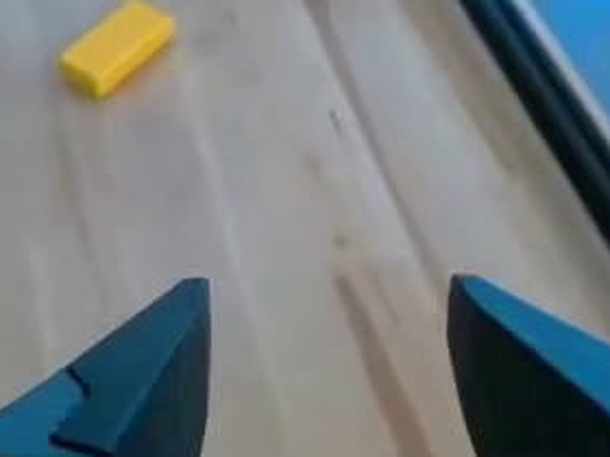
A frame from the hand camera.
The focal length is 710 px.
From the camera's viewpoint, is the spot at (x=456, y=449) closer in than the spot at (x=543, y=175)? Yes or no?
yes
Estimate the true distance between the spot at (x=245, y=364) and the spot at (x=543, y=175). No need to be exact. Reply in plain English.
Around 19 centimetres, point to point.
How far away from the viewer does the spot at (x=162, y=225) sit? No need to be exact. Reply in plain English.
It's 34 centimetres away.
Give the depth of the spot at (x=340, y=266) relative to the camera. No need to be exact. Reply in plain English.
34 centimetres, roughly.
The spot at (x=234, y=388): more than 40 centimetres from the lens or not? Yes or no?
no
